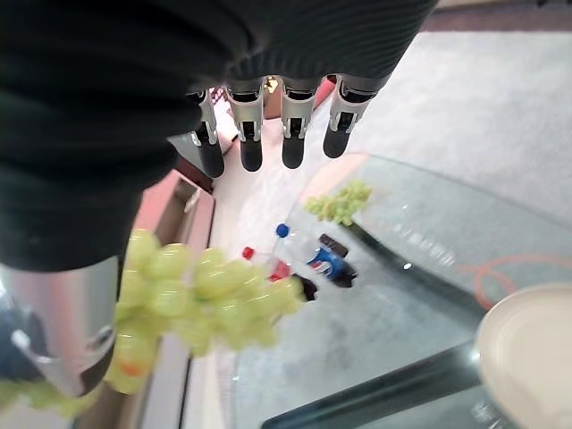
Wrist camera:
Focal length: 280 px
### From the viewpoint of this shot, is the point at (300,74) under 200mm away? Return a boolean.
True

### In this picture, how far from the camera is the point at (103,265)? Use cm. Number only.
6.8

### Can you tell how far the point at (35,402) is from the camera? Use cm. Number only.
12.0

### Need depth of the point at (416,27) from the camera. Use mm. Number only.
73

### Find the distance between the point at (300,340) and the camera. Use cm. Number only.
69.2

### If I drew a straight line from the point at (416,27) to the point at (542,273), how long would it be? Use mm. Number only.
506

